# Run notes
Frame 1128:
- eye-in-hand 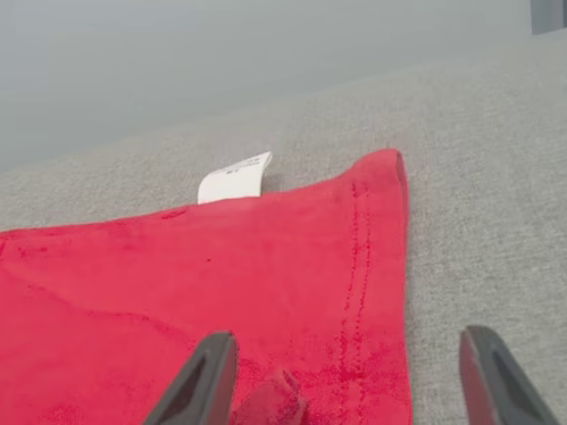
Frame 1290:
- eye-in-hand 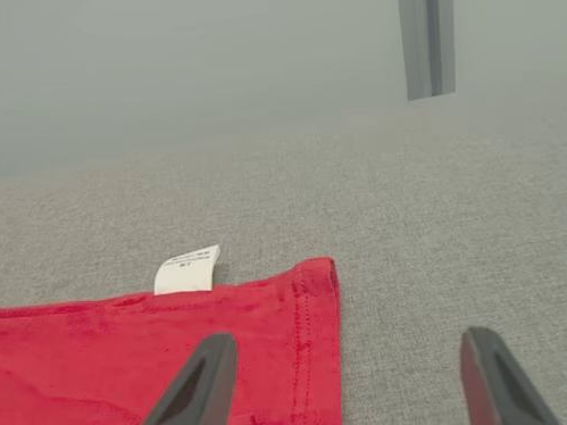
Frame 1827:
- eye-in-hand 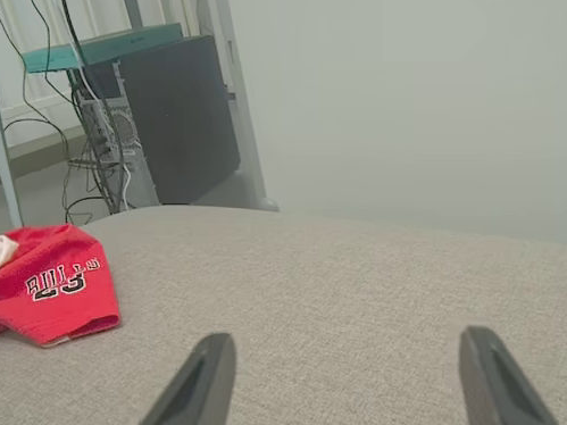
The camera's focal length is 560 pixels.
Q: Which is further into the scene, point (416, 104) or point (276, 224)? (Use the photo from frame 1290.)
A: point (416, 104)
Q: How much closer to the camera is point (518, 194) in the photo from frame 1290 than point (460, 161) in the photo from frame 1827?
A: 0.495 m
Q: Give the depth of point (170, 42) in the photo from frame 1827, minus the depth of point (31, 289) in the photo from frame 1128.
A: 1.622 m
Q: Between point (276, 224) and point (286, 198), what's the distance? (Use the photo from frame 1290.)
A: roughly 0.030 m
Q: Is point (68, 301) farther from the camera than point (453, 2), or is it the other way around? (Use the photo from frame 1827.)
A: point (453, 2)
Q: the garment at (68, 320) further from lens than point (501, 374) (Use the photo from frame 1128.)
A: yes
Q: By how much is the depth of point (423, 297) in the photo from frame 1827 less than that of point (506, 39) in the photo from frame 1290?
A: 0.365 m
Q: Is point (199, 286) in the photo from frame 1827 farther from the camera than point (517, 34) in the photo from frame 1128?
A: no
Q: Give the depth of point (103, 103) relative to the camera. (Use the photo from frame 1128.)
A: roughly 0.697 m
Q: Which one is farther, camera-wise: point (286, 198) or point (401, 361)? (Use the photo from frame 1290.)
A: point (286, 198)
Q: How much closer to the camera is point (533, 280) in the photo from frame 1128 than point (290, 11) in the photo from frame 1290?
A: 0.572 m
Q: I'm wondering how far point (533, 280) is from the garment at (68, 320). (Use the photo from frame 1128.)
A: roughly 0.157 m
